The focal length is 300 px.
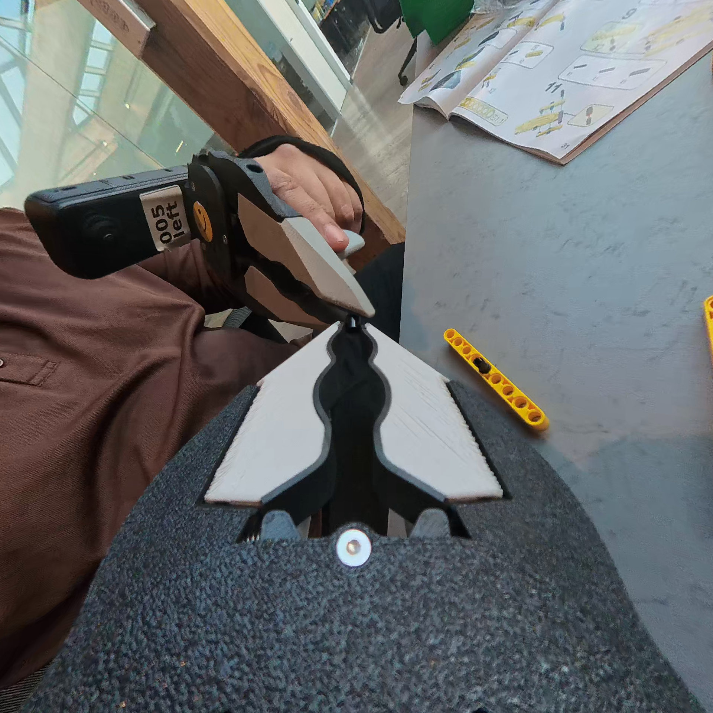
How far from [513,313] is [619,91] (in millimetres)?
156

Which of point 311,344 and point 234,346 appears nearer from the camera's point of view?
point 311,344

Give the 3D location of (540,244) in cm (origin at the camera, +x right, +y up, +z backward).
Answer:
(10.4, 6.3, -16.9)

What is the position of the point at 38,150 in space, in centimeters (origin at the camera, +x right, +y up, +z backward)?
(-273.5, 176.9, -257.5)

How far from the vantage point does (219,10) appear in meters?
0.695

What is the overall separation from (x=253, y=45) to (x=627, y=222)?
3.374 ft

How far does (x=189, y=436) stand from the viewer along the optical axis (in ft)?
0.878

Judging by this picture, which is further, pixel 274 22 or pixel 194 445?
pixel 274 22

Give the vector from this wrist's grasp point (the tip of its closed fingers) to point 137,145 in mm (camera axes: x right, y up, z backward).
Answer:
(-2216, 2127, -2876)

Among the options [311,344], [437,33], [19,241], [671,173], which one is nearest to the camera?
[311,344]

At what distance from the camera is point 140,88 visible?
2984 mm

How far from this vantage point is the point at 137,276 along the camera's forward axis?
1.222ft

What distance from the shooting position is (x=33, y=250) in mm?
330

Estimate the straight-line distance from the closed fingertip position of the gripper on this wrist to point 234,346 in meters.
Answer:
0.236

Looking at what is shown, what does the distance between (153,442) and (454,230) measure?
303 mm

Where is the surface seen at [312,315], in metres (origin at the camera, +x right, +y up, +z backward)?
(-0.024, 0.022, -0.162)

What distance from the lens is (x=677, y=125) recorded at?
0.148 meters

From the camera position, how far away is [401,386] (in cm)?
9.5

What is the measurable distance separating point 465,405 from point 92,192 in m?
0.215

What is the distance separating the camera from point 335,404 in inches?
11.15

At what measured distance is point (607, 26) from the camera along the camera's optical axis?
207 mm

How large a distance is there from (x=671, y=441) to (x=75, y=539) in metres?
0.360

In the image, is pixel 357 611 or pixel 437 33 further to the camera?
pixel 437 33

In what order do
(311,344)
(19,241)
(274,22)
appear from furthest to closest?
(274,22) > (19,241) > (311,344)

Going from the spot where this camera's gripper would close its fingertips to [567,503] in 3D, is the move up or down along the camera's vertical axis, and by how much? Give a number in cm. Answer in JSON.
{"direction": "down", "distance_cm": 4.5}

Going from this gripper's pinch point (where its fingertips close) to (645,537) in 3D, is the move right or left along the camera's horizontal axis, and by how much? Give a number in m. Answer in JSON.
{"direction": "right", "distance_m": 0.092}

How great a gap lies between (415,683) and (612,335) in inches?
5.60
